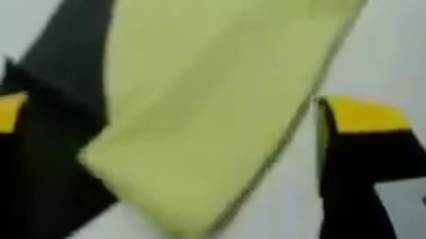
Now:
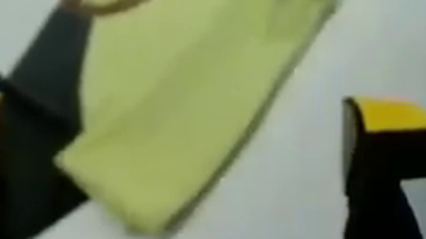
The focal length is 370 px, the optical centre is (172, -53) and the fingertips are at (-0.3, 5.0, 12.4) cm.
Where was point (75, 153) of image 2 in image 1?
[100, 148]
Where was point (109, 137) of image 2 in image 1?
[139, 130]
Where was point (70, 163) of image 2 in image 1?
[94, 160]
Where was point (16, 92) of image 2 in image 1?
[31, 78]
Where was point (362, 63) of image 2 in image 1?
[409, 39]
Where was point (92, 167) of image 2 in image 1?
[120, 163]
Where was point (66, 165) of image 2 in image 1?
[90, 162]
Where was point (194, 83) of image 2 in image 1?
[233, 66]
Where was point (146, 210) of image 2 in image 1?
[184, 213]
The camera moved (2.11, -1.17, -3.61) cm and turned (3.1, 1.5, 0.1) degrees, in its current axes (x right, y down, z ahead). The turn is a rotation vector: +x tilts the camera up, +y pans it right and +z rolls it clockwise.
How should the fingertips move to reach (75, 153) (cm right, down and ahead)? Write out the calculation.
Match in image 1: (100, 148)
Lens distortion: too large to triangulate
Depth by eye ≈ 24.3 cm
Right of the camera ≈ -7.4 cm
Down from the camera ≈ 15.6 cm
From the fingertips = (right, down, depth) − fingertips = (-7.4, 15.6, 24.3) − (-0.3, 5.0, 12.4) = (-7.1, 10.6, 11.9) cm
Would closing now pinch that exact spot? no
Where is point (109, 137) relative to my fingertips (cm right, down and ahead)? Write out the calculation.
Match in image 1: (139, 130)
Lens distortion: too large to triangulate
Depth by eye ≈ 26.1 cm
Right of the camera ≈ -4.9 cm
Down from the camera ≈ 15.0 cm
From the fingertips = (right, down, depth) − fingertips = (-4.9, 15.0, 26.1) − (-0.3, 5.0, 12.4) = (-4.6, 10.0, 13.7) cm
Would closing now pinch that exact spot? no
